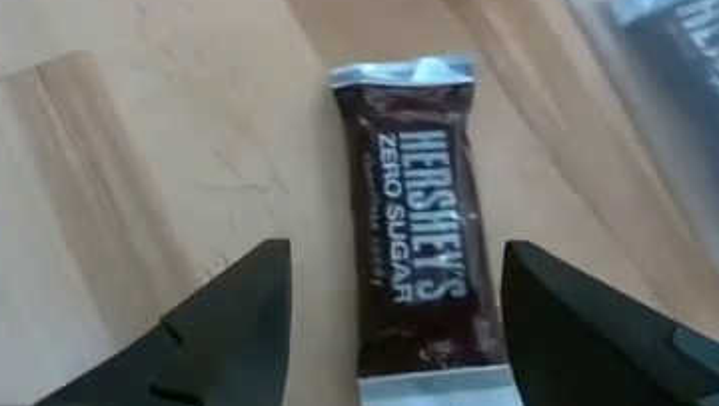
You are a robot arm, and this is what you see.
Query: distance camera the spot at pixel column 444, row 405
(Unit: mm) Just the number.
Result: 125
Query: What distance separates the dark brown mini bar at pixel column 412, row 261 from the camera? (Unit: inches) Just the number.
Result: 5.2
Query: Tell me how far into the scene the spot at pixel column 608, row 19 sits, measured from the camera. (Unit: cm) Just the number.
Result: 16.4
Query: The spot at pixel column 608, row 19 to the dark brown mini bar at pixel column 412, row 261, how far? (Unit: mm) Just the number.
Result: 85
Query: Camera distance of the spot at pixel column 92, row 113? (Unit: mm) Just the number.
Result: 134
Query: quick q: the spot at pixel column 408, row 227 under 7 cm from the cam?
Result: No.
